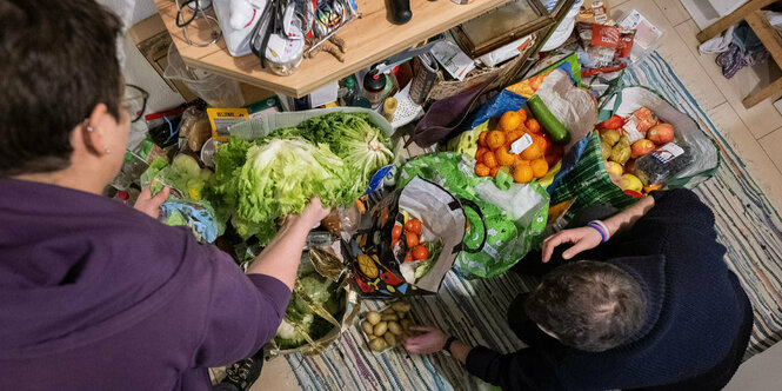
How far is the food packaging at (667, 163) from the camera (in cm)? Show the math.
Edges: (636, 175), (690, 149)
Real span ~ 31.8 cm
Span in pixels = sqrt((690 - 636)**2 + (175 - 149)**2) = 60 px
Focal length ~ 470 px
Depth = focal length * real span / span in pixels = 470 * 31.8 / 60 = 249.1 cm
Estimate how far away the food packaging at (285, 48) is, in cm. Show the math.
Edges: (291, 27), (291, 73)
Real span ~ 13.2 cm
Span in pixels = 73 - 27 = 46 px
Depth = focal length * real span / span in pixels = 470 * 13.2 / 46 = 134.9 cm
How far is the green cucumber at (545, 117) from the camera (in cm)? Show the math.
Edges: (529, 98), (566, 143)
Real span ~ 30.4 cm
Span in pixels = sqrt((566 - 529)**2 + (143 - 98)**2) = 58 px
Depth = focal length * real span / span in pixels = 470 * 30.4 / 58 = 246.3 cm
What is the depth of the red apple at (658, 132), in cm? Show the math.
Edges: (646, 134), (674, 134)
Real span ~ 14.9 cm
Span in pixels = 674 - 646 = 28 px
Depth = focal length * real span / span in pixels = 470 * 14.9 / 28 = 250.1 cm
